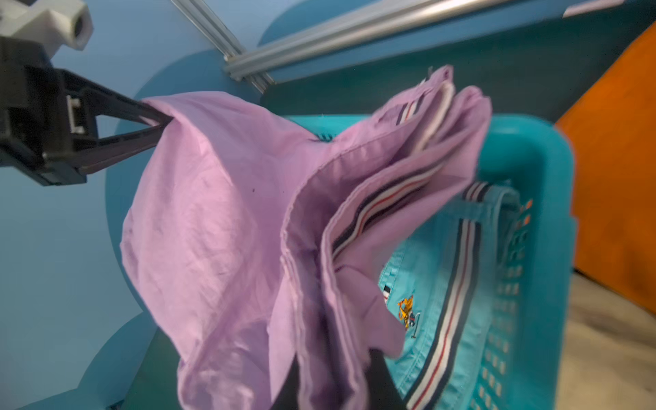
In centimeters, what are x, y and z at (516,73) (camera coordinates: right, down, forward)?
(23.3, -14.4, 28.1)

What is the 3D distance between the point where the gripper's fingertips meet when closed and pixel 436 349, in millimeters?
165

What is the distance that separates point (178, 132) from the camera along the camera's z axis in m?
0.200

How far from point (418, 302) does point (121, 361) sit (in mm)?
578

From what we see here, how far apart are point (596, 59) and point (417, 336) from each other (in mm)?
331

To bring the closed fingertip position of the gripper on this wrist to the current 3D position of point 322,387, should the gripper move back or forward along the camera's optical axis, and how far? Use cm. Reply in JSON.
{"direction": "back", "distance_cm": 3.4}

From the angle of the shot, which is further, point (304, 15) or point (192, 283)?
point (304, 15)

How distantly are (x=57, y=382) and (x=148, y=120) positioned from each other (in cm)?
49.9

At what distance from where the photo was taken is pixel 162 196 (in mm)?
200

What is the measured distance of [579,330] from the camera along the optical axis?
0.181 meters

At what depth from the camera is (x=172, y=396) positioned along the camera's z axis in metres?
0.387

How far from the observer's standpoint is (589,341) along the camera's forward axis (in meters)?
0.177

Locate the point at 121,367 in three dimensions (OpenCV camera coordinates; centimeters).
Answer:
(-40.4, 30.8, 45.2)

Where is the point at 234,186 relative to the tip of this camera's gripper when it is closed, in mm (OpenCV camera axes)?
(-77, -61, 86)

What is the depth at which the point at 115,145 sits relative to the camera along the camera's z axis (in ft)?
0.636

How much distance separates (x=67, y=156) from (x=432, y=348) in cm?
33.0

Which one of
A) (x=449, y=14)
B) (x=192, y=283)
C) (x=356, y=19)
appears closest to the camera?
(x=192, y=283)

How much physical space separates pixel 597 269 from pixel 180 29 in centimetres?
69.3

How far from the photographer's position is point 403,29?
34.4 centimetres

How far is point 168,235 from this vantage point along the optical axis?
19.2 centimetres

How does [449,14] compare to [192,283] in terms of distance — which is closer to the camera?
[192,283]

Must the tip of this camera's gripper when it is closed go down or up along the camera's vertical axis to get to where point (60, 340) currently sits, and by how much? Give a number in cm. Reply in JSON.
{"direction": "down", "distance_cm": 16.9}

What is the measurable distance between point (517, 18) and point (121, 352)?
822 mm

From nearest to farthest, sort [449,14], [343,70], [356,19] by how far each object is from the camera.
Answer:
1. [449,14]
2. [356,19]
3. [343,70]

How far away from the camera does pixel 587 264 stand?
0.617 ft

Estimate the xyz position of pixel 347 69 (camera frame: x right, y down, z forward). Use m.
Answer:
(0.042, -0.241, 0.456)
